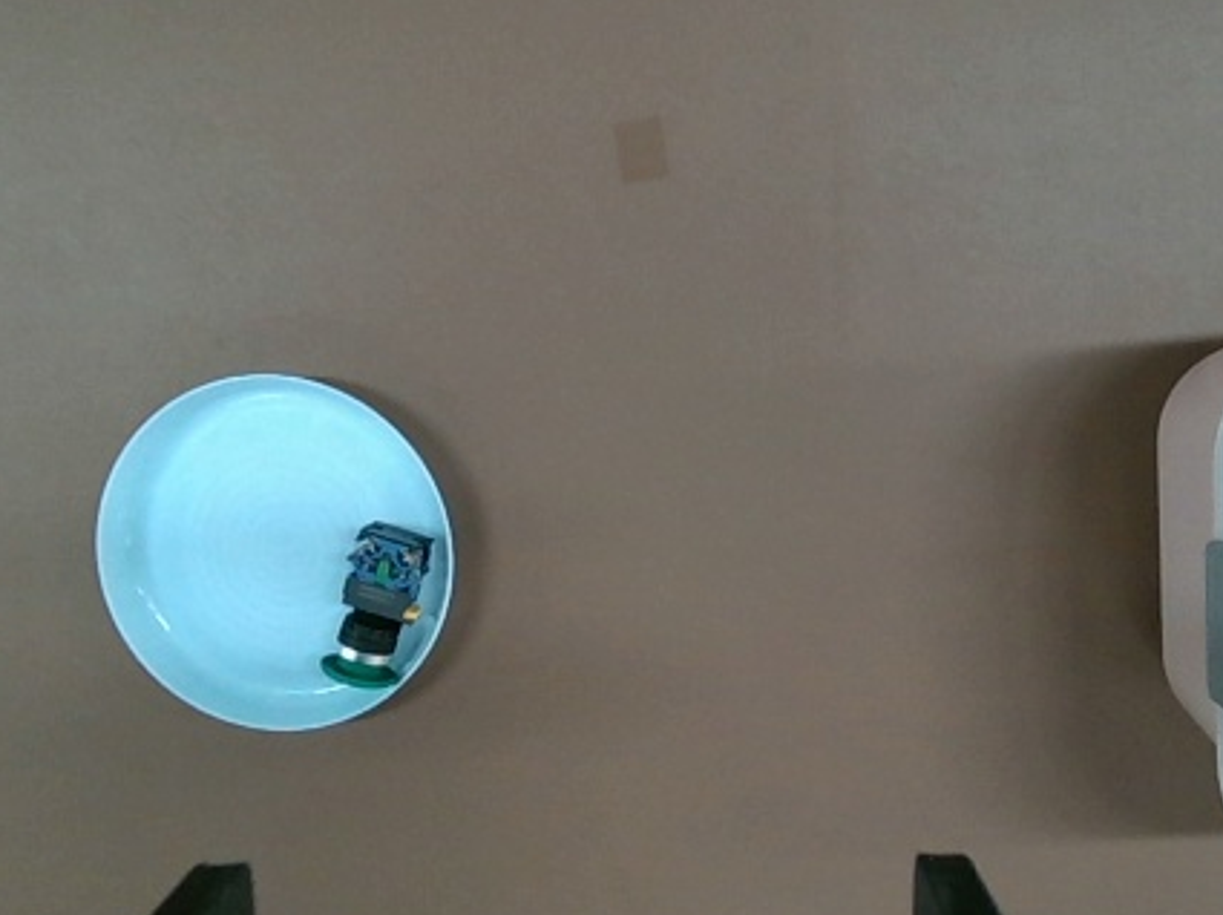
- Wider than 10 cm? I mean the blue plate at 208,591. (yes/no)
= Yes
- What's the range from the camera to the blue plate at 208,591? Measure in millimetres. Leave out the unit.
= 586
